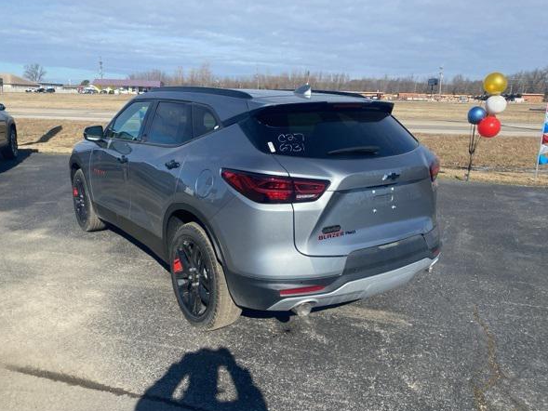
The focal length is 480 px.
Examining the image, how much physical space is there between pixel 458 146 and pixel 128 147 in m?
16.3

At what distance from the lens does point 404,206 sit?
3302mm

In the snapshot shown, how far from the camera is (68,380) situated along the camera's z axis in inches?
116

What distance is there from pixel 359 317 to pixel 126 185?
7.78 ft

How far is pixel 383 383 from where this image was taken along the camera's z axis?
3.00m

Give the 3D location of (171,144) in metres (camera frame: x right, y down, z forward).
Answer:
(-0.81, -0.49, 3.83)

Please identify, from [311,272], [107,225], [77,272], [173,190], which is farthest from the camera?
[107,225]

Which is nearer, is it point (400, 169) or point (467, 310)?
point (400, 169)

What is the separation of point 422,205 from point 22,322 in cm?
310

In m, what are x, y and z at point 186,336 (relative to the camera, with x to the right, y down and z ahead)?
(-0.63, 0.94, 3.50)

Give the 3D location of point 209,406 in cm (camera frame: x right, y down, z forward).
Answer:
(-36, 114, 274)

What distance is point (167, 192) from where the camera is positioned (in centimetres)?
366

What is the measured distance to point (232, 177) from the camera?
3.01 m

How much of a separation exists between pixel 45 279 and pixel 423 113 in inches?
1779

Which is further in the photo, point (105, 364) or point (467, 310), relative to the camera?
point (467, 310)

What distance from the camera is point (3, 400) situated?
2.75 meters

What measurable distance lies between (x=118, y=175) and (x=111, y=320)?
1.47 metres

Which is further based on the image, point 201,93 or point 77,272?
point 77,272

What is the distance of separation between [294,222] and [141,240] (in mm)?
2040

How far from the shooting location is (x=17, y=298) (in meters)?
4.05

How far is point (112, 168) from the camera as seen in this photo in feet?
15.4

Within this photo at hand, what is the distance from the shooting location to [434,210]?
365 centimetres

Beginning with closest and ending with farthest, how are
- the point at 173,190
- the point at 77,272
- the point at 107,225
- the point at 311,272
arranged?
1. the point at 311,272
2. the point at 173,190
3. the point at 77,272
4. the point at 107,225
